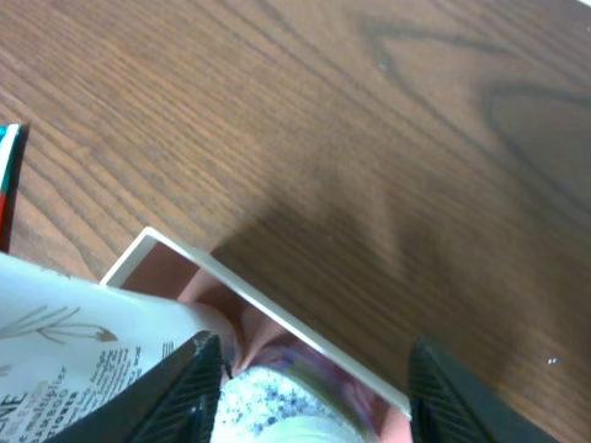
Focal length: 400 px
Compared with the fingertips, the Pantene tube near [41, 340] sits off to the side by two inches to the left.
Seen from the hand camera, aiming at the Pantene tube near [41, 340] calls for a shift up.
